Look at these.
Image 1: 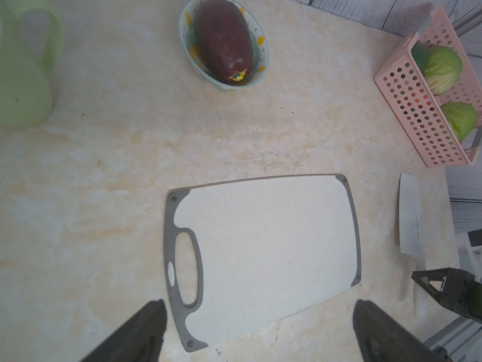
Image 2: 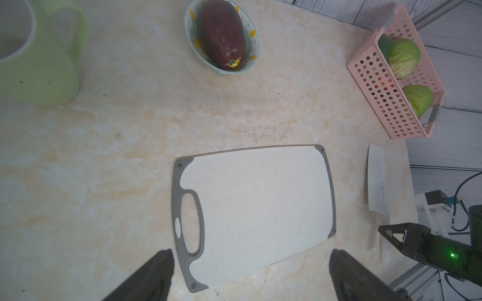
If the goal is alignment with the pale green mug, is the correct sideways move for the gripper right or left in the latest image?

left

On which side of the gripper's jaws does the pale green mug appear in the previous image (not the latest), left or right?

left

